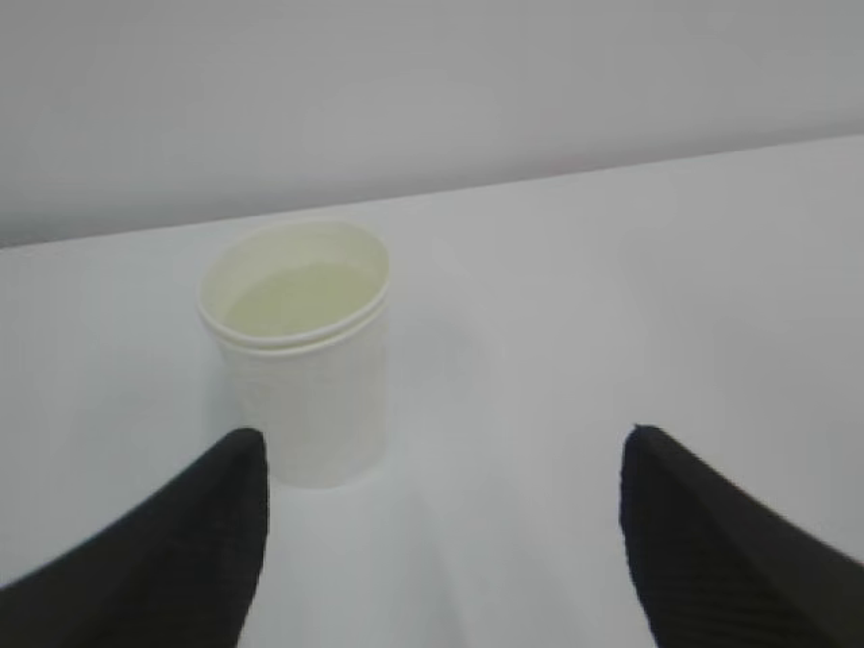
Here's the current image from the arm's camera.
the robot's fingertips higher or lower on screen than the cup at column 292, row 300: lower
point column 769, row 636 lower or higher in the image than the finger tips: lower
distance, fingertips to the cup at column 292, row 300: 145 millimetres
